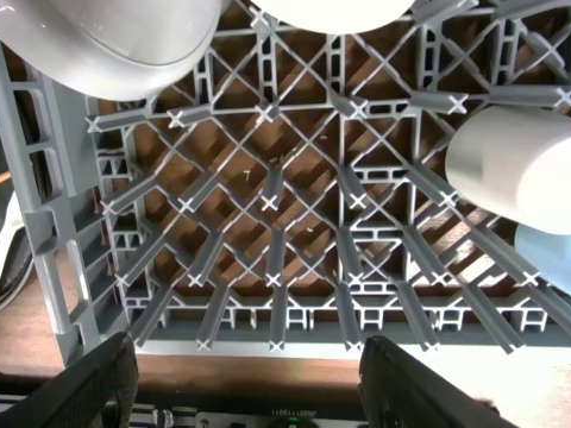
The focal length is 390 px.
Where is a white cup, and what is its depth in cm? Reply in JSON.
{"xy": [539, 165], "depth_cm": 18.7}
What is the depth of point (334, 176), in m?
0.287
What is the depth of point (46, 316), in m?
0.383
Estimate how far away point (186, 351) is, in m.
0.336
